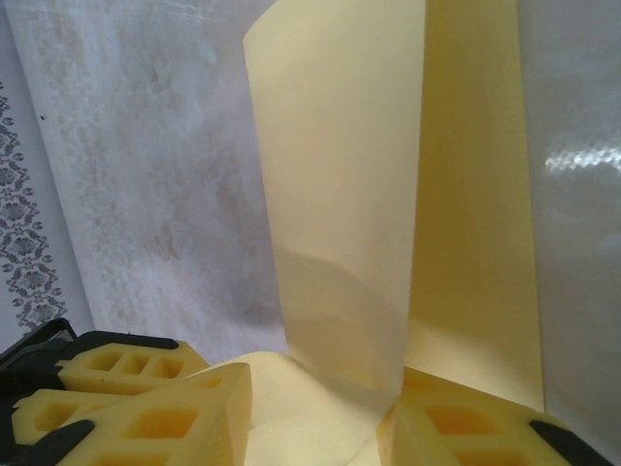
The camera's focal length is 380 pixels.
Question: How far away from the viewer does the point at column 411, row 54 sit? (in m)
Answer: 0.092 meters

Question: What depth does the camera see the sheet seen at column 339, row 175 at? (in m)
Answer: 0.118 meters

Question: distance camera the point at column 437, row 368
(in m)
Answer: 0.110 meters

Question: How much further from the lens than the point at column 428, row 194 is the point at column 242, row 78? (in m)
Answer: 0.051 meters

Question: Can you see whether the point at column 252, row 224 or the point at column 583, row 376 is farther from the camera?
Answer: the point at column 252, row 224

